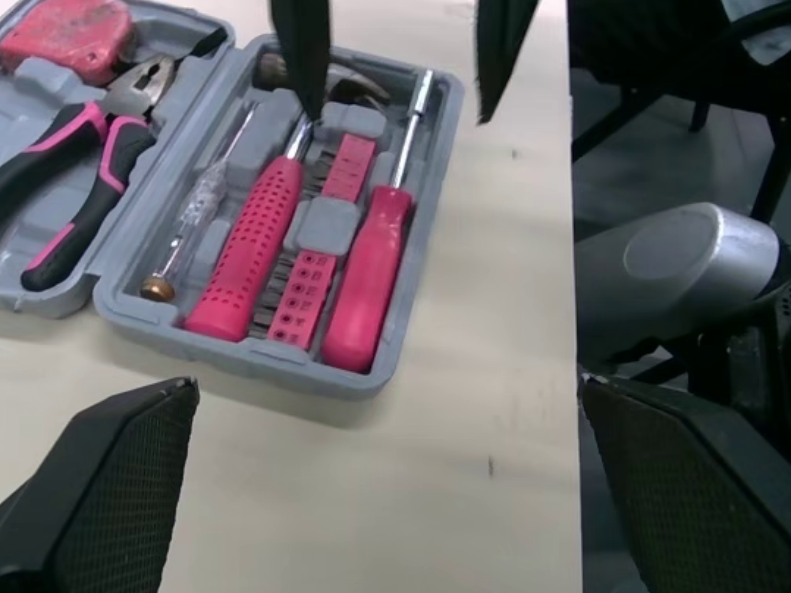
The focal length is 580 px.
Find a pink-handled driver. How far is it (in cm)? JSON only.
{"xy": [369, 272], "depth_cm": 23.3}
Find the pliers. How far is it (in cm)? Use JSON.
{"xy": [99, 204], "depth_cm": 24.8}
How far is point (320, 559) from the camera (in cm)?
19.4
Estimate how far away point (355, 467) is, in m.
0.212
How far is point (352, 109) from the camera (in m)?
0.292
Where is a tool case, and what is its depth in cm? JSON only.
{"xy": [254, 372], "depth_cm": 21.9}
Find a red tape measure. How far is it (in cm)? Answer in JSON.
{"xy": [63, 25], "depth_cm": 30.1}
